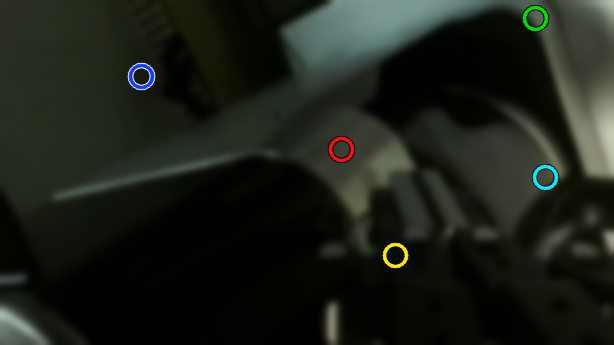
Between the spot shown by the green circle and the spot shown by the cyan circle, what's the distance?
105 mm
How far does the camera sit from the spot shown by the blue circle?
656 mm
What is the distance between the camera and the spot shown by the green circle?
377 mm
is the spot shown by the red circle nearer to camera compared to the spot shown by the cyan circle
yep
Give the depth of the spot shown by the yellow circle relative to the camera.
124 mm
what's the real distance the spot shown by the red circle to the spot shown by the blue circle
496 mm
